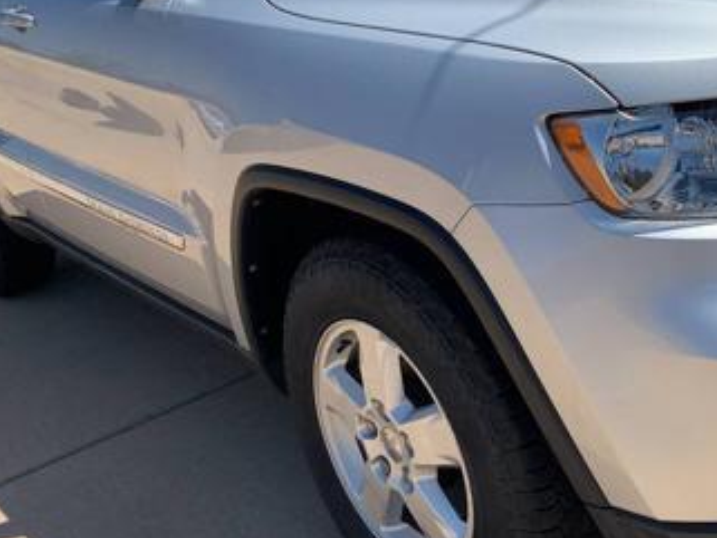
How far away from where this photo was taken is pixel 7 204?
14.7 feet

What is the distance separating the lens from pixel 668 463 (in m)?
1.87

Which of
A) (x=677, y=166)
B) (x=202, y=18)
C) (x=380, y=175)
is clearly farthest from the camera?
(x=202, y=18)

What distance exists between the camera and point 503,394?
212 cm

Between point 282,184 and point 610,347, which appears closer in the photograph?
point 610,347

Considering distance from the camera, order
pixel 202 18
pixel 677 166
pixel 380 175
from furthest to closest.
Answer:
pixel 202 18, pixel 380 175, pixel 677 166

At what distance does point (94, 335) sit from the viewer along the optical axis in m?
4.66

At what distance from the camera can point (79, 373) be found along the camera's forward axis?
434cm

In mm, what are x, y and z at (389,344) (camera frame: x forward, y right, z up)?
(2355, 59, -143)

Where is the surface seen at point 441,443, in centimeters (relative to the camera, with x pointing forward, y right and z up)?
(233, 15, -32)

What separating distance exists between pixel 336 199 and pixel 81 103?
1.33 metres

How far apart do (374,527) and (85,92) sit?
1442mm

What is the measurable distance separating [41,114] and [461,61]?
205 cm

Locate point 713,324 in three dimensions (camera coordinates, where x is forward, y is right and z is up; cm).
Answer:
(176, 50, -8)

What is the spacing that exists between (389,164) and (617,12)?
459 millimetres

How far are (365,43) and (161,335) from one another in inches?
98.8

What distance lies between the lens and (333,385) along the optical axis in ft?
8.46

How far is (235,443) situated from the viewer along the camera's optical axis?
363cm

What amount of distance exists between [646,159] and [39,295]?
152 inches

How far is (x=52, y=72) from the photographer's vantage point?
3518mm

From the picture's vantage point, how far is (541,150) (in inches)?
74.0

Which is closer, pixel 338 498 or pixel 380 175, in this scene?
pixel 380 175

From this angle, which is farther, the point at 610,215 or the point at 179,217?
the point at 179,217
